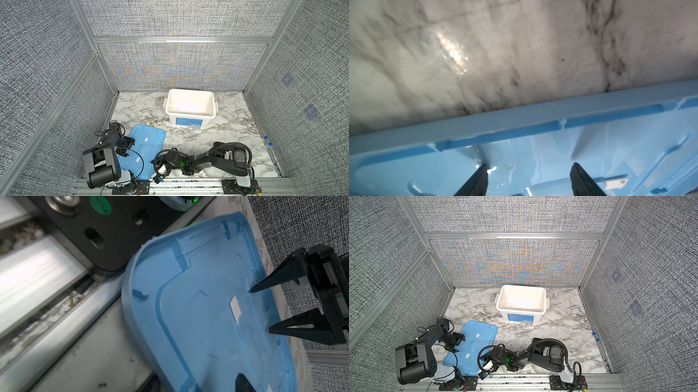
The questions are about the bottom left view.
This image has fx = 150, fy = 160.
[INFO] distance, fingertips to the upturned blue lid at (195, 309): 5.3 centimetres
